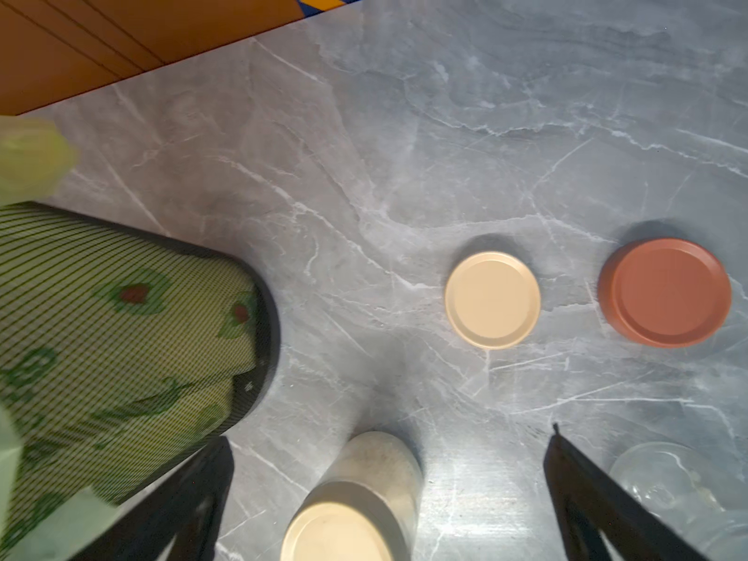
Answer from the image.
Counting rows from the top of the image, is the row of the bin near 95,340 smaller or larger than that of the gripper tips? smaller
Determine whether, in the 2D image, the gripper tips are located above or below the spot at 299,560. above
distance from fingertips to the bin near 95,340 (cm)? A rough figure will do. ~18 centimeters
